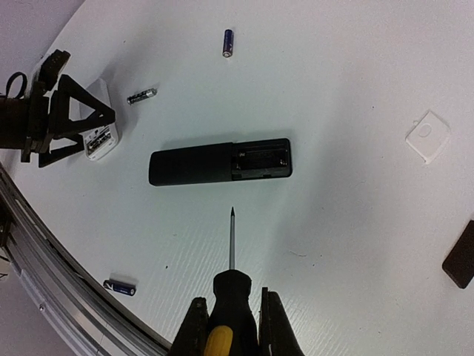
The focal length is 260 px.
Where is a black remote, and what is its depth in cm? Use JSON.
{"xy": [220, 163], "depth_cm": 24.5}
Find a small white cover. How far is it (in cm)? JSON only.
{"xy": [427, 135], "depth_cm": 20.1}
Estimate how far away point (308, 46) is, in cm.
26.3
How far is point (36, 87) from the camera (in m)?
0.20
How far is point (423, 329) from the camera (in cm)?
16.0
